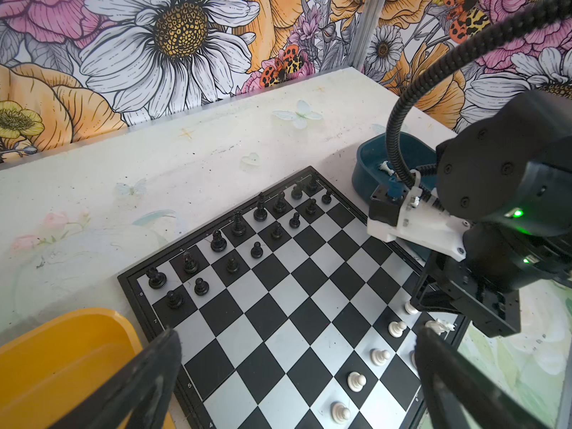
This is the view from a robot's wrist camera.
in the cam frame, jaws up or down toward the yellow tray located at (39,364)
Down.
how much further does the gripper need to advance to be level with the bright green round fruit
I can't see the bright green round fruit here.
